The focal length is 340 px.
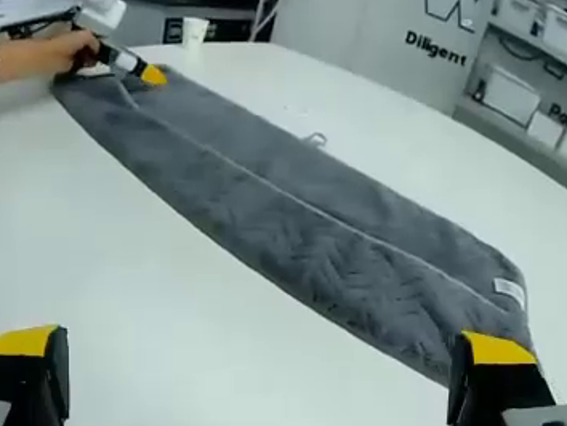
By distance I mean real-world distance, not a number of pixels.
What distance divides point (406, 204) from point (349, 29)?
8.394 ft

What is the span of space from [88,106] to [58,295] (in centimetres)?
30.8

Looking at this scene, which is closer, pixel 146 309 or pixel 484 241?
pixel 146 309

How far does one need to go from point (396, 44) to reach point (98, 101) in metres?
2.572

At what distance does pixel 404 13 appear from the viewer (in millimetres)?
2214

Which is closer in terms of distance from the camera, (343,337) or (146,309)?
(146,309)

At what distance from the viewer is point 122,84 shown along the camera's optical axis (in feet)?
1.531

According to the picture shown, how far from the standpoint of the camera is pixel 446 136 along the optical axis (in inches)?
29.16

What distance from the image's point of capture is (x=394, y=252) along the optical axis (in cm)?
31.2

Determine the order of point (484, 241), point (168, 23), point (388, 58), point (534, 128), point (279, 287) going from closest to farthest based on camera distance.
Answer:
1. point (279, 287)
2. point (484, 241)
3. point (534, 128)
4. point (168, 23)
5. point (388, 58)

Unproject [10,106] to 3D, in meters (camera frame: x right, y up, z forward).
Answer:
(-0.400, 0.150, 0.361)

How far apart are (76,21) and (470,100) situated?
83.74 inches

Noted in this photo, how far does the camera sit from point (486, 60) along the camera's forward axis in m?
2.027

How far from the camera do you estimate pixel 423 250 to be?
0.328 m

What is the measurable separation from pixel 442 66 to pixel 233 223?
8.524 feet

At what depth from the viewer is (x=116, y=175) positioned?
0.312 m

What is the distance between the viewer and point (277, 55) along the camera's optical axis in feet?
3.282

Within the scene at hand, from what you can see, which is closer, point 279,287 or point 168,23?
point 279,287

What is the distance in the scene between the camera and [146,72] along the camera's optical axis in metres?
0.460

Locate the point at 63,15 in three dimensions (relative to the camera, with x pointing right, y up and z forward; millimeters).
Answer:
(-393, 354, 438)

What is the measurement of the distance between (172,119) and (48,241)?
252mm

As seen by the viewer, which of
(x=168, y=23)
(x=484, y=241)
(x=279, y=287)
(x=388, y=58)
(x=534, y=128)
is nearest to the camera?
(x=279, y=287)

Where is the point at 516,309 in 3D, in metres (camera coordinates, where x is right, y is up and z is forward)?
(0.245, -0.106, 0.283)
